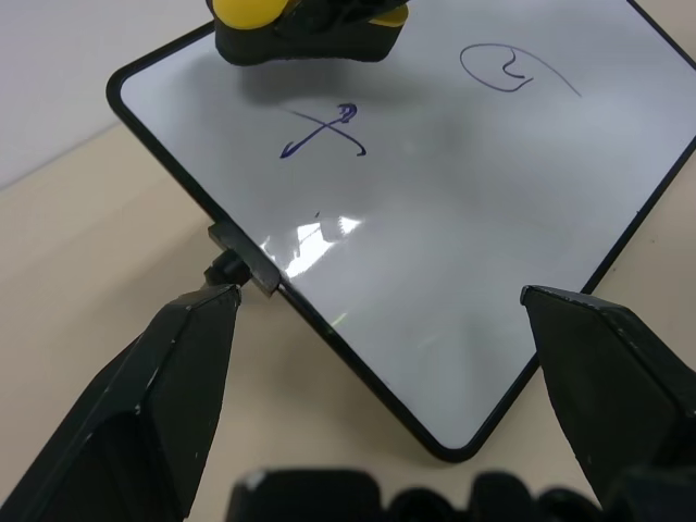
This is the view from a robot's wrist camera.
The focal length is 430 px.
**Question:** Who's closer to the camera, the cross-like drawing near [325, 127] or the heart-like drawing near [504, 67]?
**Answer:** the cross-like drawing

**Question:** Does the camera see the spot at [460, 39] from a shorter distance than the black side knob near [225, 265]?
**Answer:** no

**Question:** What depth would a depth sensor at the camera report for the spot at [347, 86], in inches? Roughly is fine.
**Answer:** 7 in

